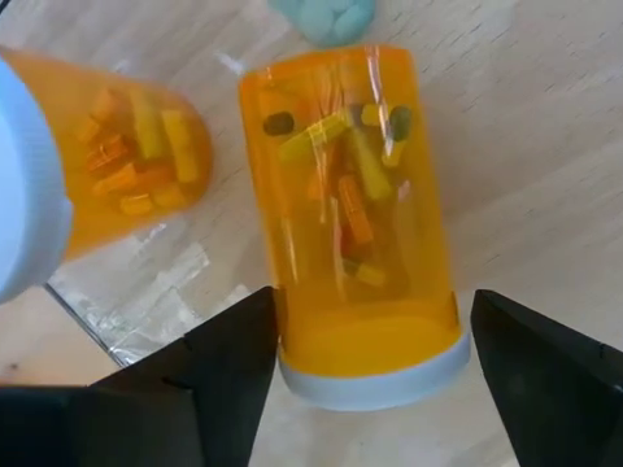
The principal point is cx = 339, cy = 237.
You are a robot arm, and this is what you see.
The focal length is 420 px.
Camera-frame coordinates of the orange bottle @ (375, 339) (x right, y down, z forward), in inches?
(0.3, 0.8, 3.5)
